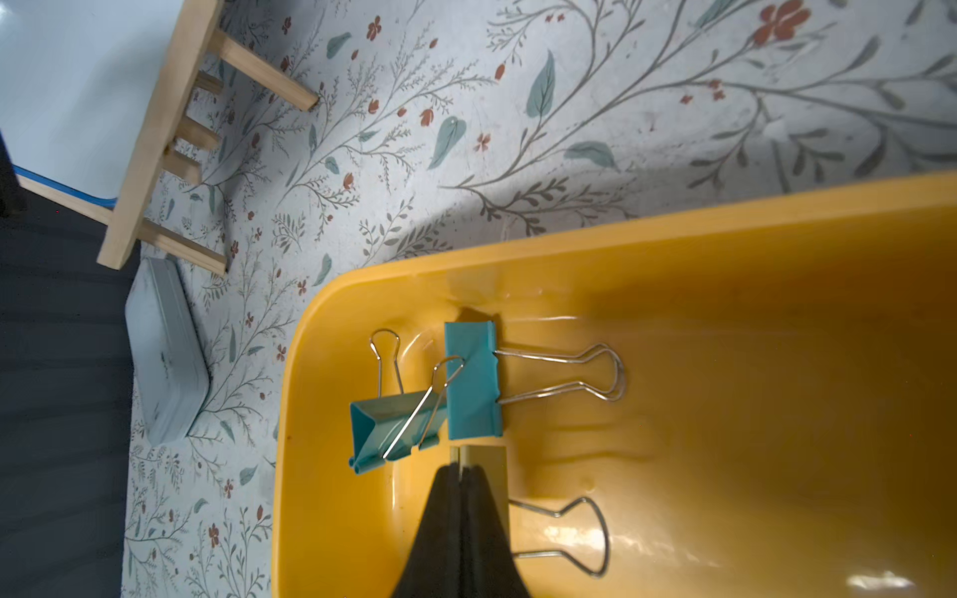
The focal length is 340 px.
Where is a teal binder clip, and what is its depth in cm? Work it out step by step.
Location: (476, 403)
Edge pixels: (456, 381), (625, 375)
Span in the image = √((625 − 456)² + (381 − 375)²) = 169 px
True span ≈ 7.4 cm
Distance from the camera = focal length × true span ÷ span in the image = 340 × 7.4 ÷ 169 = 14.9 cm
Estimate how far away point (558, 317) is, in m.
0.158
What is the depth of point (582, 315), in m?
0.151
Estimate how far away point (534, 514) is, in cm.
15.4
